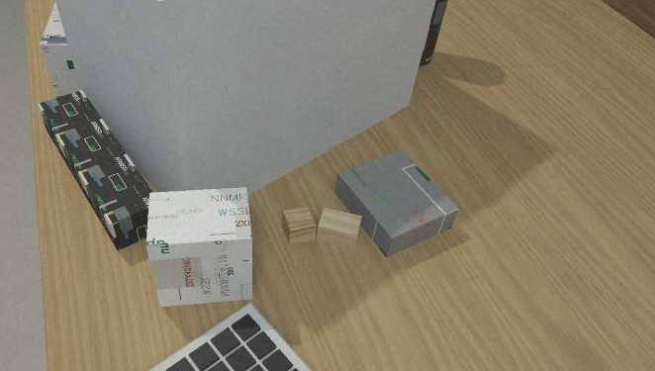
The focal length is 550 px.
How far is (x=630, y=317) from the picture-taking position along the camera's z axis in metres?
0.475

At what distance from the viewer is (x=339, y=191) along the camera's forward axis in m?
0.528

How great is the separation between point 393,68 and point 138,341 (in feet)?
1.184

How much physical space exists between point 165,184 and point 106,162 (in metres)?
0.057

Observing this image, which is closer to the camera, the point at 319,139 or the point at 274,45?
the point at 274,45

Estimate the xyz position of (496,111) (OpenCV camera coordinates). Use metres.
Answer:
(0.198, -0.087, 0.657)

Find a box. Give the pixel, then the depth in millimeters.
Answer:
(395, 202), 500 millimeters

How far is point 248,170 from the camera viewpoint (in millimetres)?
504

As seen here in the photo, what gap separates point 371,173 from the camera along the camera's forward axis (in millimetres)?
522

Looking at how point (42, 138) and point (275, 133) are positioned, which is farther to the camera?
point (42, 138)

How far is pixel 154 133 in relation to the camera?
44.9 centimetres

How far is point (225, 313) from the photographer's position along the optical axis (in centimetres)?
43.7

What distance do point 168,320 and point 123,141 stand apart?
19.6 cm

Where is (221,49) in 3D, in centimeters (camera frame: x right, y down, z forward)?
(-7.7, -9.8, 39.3)

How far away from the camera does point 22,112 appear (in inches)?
63.83

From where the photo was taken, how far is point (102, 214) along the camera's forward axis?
45.2 centimetres

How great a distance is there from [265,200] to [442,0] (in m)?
0.317

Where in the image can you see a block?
(338,228)

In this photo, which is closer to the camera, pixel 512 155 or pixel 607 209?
pixel 607 209
